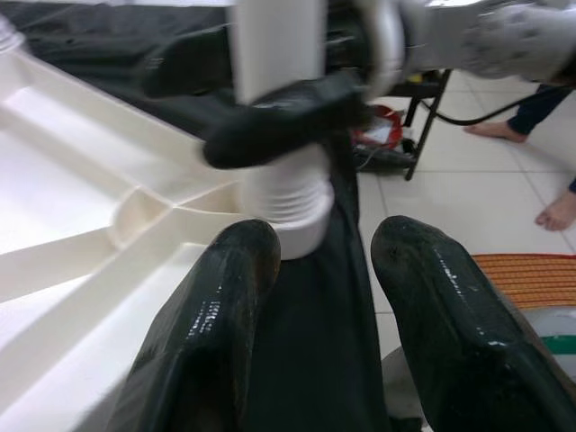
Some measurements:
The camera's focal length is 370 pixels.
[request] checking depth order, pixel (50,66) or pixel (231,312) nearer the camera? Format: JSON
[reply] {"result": "pixel (231,312)"}
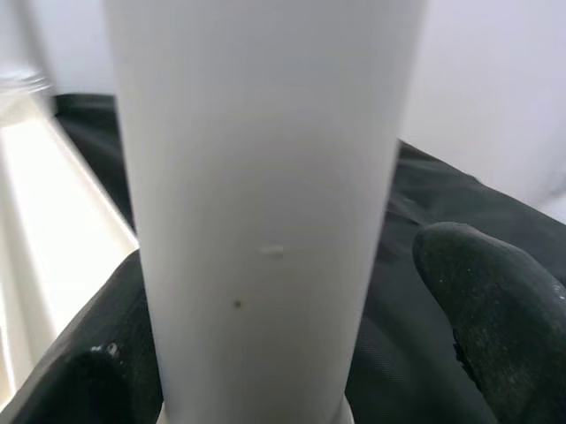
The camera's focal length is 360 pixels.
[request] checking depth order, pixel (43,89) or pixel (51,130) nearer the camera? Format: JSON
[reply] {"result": "pixel (51,130)"}
